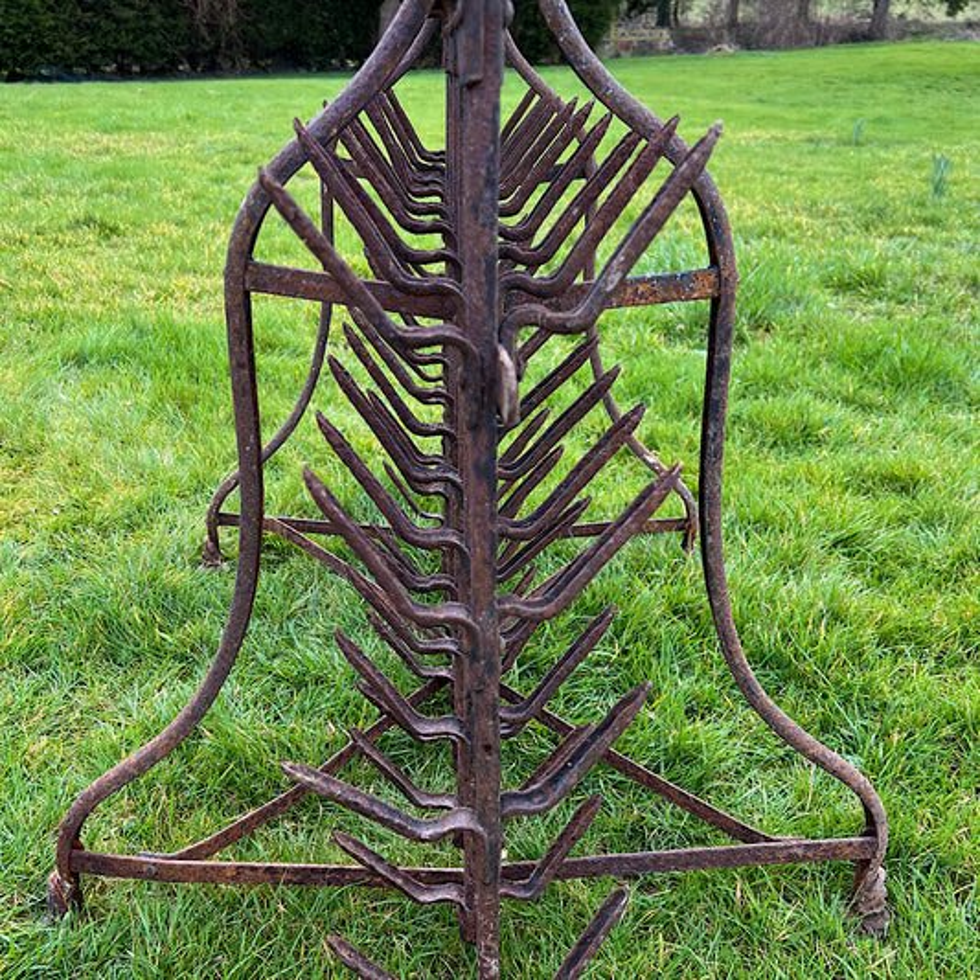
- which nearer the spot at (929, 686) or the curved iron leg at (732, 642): The curved iron leg at (732, 642).
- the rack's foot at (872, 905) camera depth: 40.1 in.
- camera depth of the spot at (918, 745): 46.0 in.
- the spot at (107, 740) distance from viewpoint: 45.6 in.
